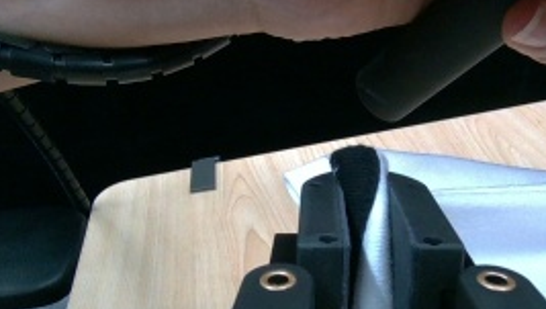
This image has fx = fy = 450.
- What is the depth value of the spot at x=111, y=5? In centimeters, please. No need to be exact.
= 11
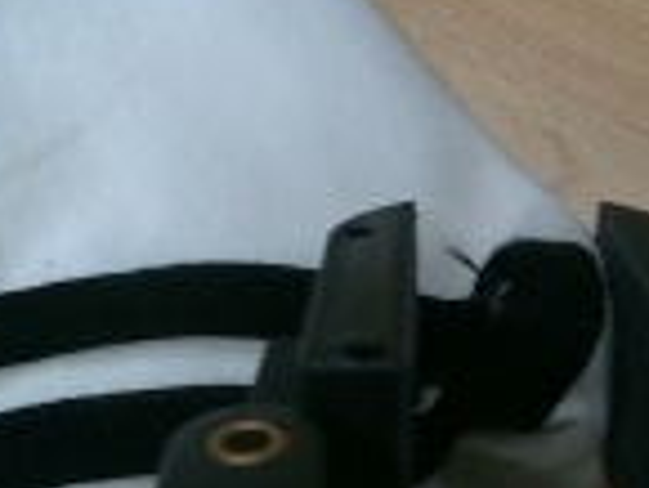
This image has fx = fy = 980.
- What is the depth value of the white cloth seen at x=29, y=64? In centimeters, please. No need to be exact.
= 11
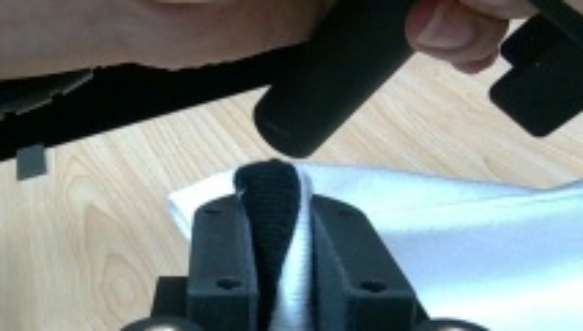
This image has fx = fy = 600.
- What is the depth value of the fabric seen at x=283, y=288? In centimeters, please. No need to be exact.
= 9
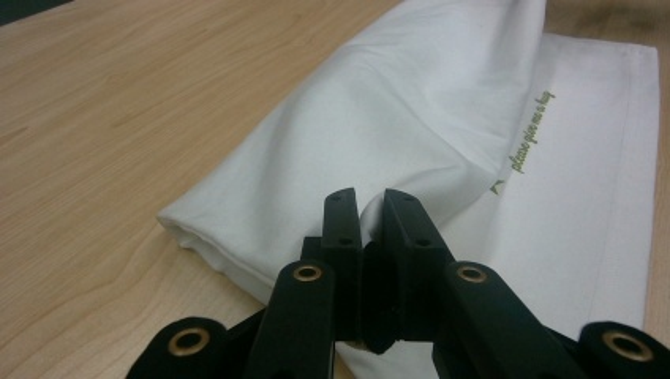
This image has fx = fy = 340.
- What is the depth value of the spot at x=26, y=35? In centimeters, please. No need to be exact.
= 34
